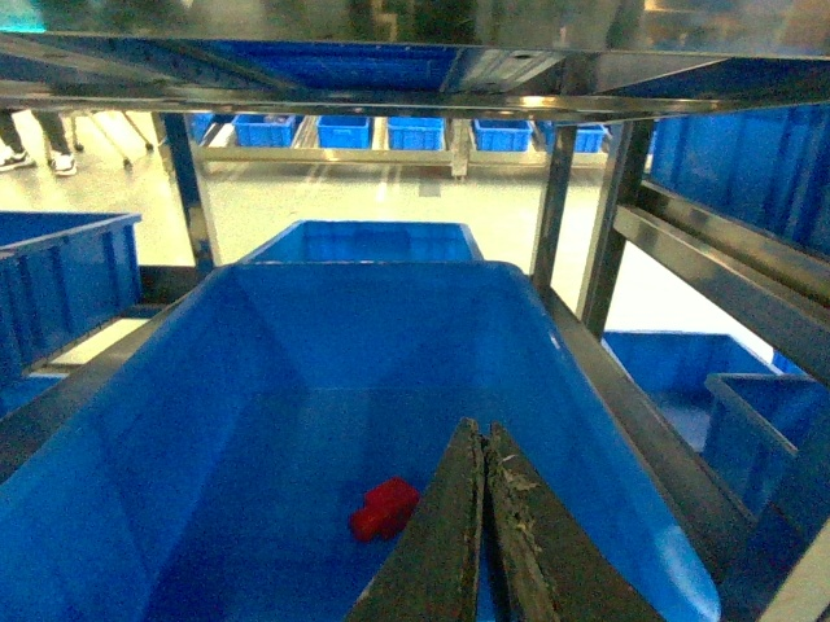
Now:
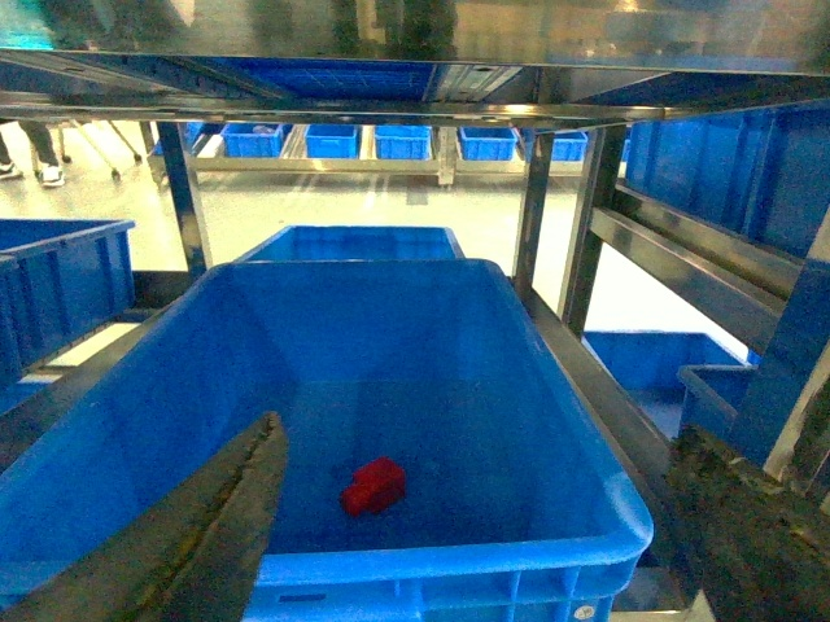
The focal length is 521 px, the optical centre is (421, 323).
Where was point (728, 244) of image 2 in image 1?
[767, 247]
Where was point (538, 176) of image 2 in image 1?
[559, 170]
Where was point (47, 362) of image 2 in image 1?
[51, 359]
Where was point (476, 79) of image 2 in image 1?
[510, 68]
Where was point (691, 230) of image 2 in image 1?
[724, 230]
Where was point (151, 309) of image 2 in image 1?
[159, 304]
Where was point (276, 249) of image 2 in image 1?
[286, 245]
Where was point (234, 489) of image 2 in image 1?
on the gripper
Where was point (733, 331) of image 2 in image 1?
[775, 343]
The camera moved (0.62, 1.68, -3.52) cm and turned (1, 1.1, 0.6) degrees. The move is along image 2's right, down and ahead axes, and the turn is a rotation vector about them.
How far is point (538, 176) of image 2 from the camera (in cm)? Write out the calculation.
Same point in image 1: (559, 170)
Lens distortion: small
With the camera's turn undone = (559, 170) rotated by (-1, -1.1, -0.6) degrees = (546, 179)
Parallax in x = 546 − 538 = 8 px, too small to triangulate
Depth by eye ≈ 94.7 cm
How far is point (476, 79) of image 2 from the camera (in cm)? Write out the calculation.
Same point in image 1: (510, 68)
Lens distortion: small
With the camera's turn undone = (510, 68) rotated by (-1, -1.1, -0.6) degrees = (496, 79)
Parallax in x = 496 − 476 = 20 px
Pixels from centre = 496 − 421 = 75 px
Depth = (focal length × move right − pixels from centre × move ahead) ÷ parallax = (521 × 0.62 − 75 × (-3.52)) ÷ 20 = (323.02 − (-264)) ÷ 20 = 587.02 ÷ 20 = 29.4 cm
